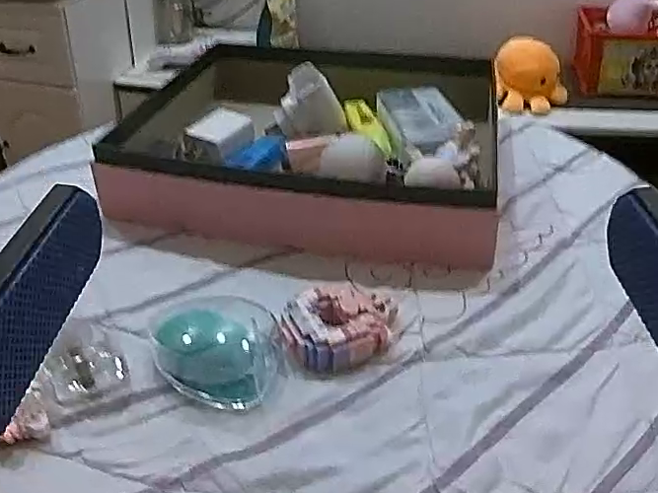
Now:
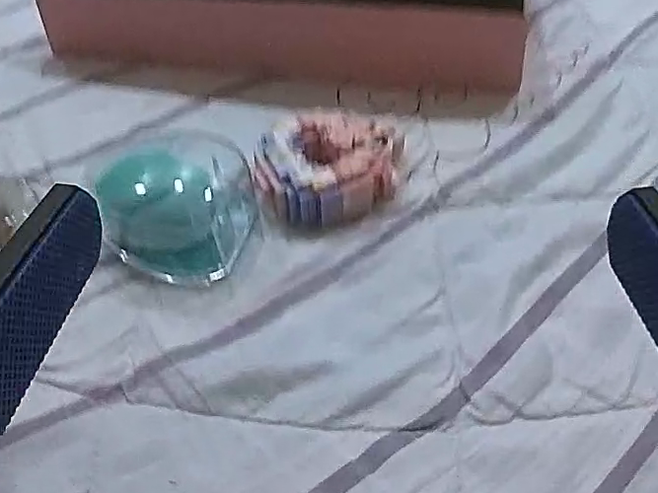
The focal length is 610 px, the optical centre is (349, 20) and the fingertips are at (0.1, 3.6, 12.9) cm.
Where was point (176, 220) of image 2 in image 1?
[221, 363]
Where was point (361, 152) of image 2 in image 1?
[365, 317]
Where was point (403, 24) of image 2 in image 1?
[400, 216]
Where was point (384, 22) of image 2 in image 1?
[384, 214]
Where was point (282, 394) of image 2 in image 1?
[302, 487]
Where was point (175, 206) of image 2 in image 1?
[220, 353]
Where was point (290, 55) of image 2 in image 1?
[307, 236]
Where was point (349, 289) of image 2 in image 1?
[353, 416]
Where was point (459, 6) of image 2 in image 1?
[445, 204]
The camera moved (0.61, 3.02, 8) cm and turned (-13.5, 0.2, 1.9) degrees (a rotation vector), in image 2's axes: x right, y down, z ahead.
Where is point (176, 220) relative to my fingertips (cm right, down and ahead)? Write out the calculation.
In image 1: (221, 363)
Lens distortion: too large to triangulate
Depth by eye ≈ 20.7 cm
Right of the camera ≈ -6.3 cm
Down from the camera ≈ 7.3 cm
From the fingertips = (right, down, depth) - fingertips = (-6.3, 7.3, 20.7) - (0.1, 3.6, 12.9) = (-6.4, 3.7, 7.8) cm
Between the fingers? no
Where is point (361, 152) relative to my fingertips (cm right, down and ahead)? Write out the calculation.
In image 1: (365, 317)
Lens distortion: too large to triangulate
Depth by eye ≈ 24.0 cm
Right of the camera = (x - centre x) × depth / focal length = (361 - 349) × 24.0 / 610 = 0.5 cm
Down from the camera = (y - centre y) × depth / focal length = (152 - 20) × 24.0 / 610 = 5.2 cm
From the fingertips = (right, down, depth) - fingertips = (0.5, 5.2, 24.0) - (0.1, 3.6, 12.9) = (0.4, 1.6, 11.1) cm
Between the fingers? no
